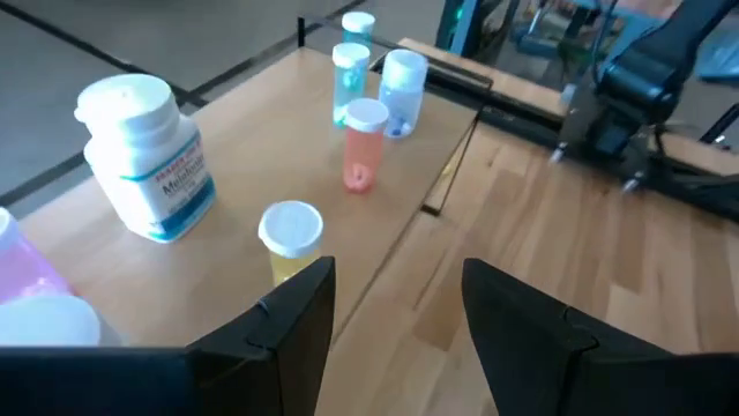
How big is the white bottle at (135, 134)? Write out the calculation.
Physical span: about 8.7 cm
Edges: (103, 80), (191, 226)
Span in the image = sqrt((191 - 103)^2 + (226 - 80)^2) = 170 px
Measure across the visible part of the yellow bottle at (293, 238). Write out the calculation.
Physical span: about 2.5 cm
Edges: (267, 247), (323, 229)
Span in the image = sqrt((323 - 267)^2 + (247 - 229)^2) = 59 px
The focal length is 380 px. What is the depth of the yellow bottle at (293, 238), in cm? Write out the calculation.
Distance from the camera = focal length * physical span / span in the image = 380 * 2.5 / 59 = 16.1 cm
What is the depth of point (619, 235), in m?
0.47
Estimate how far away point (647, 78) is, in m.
0.45
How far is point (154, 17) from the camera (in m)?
2.35
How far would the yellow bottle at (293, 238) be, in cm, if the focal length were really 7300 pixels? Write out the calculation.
Distance from the camera = focal length * physical span / span in the image = 7300 * 2.5 / 59 = 309.3 cm
